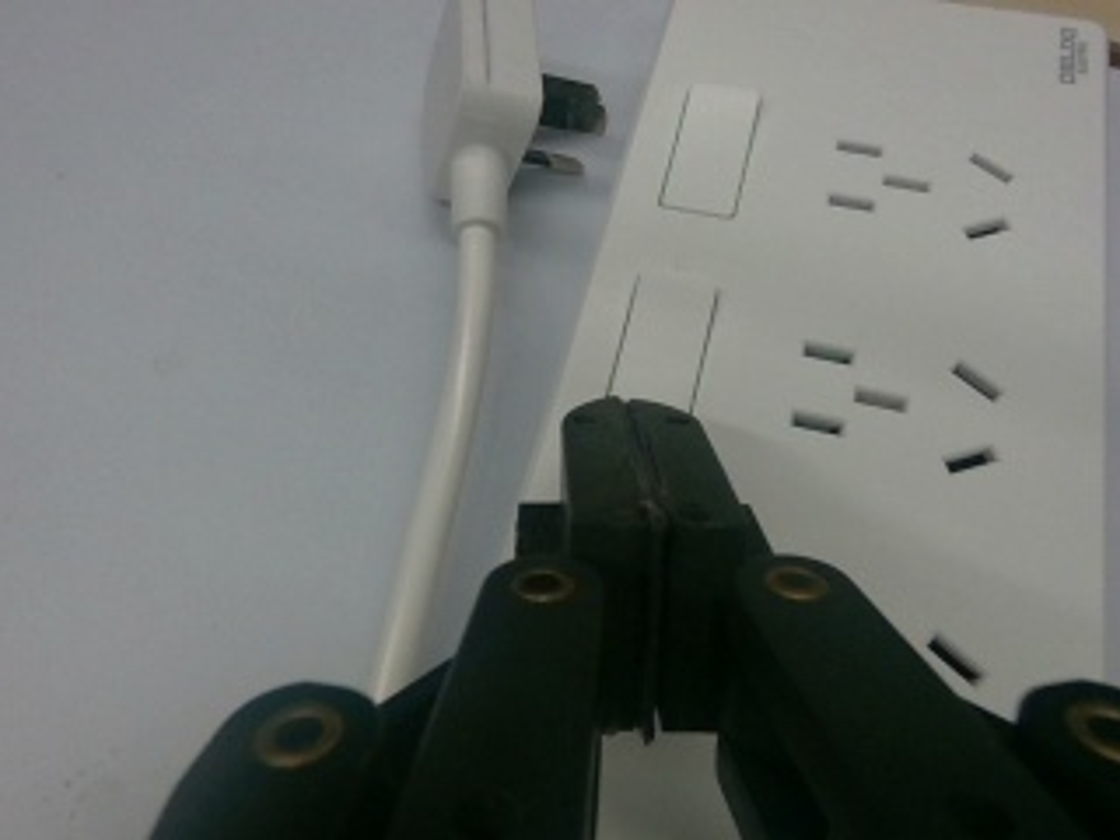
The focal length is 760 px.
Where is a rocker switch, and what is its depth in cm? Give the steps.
Pixel: (663, 344)
Edges: (623, 332), (705, 350)
Apparent span = sqrt((705 - 623)**2 + (350 - 332)**2) = 84 px
Real span ~ 1.4 cm
Depth = focal length * real span / apparent span = 760 * 1.4 / 84 = 12.7 cm
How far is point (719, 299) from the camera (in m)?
0.130
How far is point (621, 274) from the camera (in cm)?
13.4
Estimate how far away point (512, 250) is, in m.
0.168
